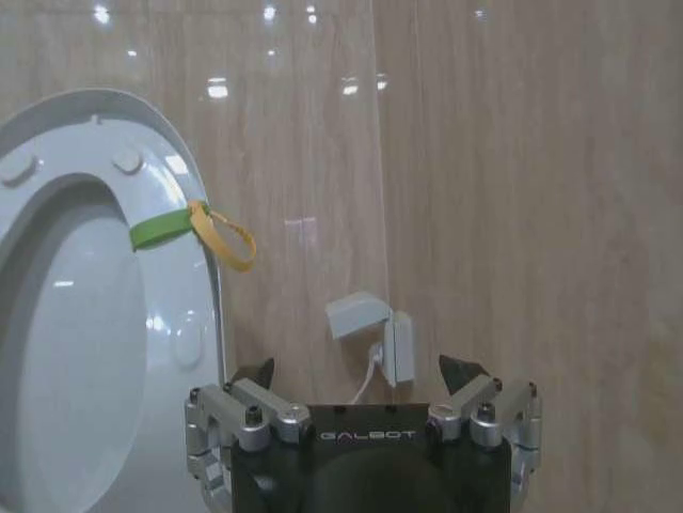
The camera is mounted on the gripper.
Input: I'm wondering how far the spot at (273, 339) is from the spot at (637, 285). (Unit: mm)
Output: 608
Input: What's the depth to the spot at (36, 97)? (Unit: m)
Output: 0.677
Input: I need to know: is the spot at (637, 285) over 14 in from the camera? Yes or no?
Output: no
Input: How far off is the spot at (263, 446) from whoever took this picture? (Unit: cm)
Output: 11.8
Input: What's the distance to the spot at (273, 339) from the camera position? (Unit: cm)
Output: 71.5
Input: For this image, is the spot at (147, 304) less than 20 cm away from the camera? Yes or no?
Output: no
